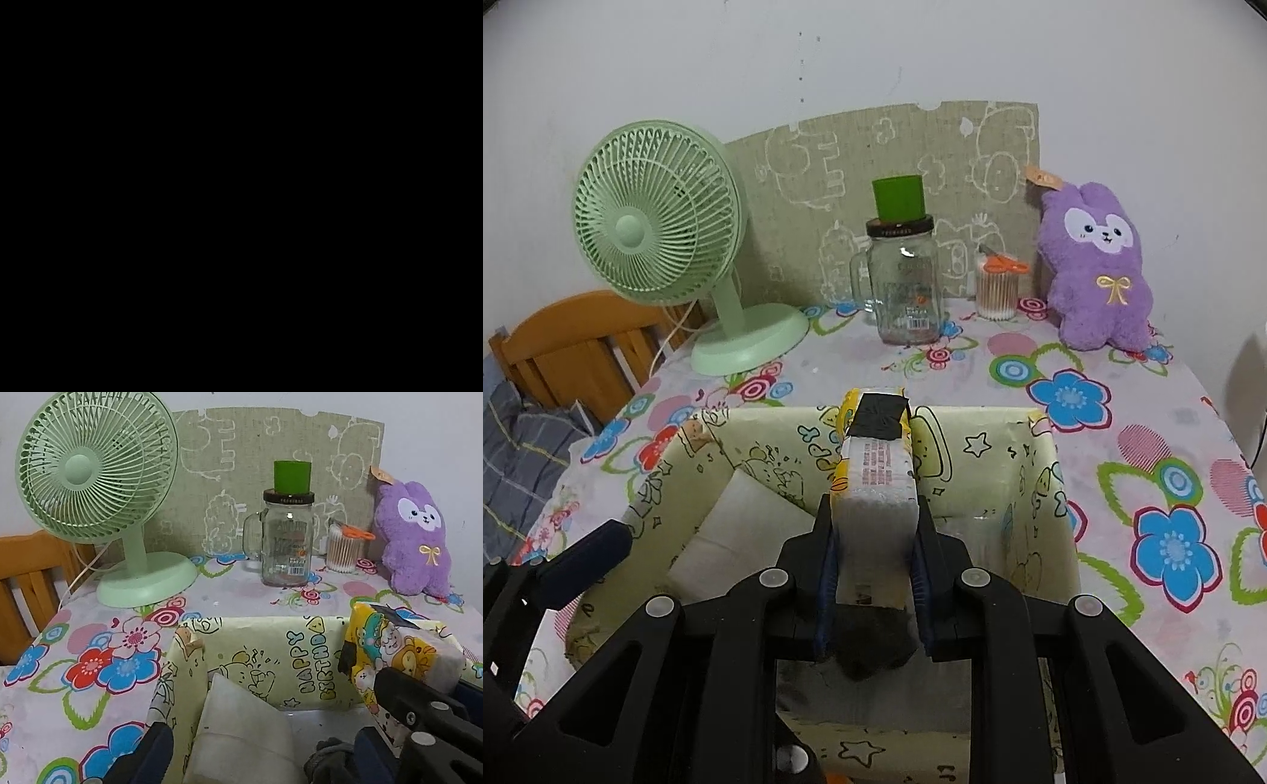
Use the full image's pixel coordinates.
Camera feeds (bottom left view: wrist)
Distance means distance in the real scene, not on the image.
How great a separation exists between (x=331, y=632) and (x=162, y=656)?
196mm

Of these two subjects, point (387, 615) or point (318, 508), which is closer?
point (387, 615)

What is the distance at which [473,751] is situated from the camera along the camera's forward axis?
5.0 cm

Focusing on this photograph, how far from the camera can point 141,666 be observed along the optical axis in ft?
0.967

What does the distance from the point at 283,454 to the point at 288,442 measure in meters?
0.025

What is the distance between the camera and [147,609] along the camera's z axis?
400 mm

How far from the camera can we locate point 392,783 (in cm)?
5.9

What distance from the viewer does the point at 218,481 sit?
509 millimetres

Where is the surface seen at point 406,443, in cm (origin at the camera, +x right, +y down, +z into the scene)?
(30.1, -29.8, 44.5)

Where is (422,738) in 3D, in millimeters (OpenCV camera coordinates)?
(48, 37, 57)

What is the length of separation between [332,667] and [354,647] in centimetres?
5.0

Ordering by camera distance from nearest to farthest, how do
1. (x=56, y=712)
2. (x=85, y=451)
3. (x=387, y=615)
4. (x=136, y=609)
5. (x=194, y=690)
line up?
(x=387, y=615)
(x=194, y=690)
(x=56, y=712)
(x=85, y=451)
(x=136, y=609)

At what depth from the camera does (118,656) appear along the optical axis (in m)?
0.310

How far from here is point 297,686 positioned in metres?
0.202

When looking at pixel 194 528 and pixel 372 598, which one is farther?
pixel 194 528

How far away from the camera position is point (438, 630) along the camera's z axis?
179 mm

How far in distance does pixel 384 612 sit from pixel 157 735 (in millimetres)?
125
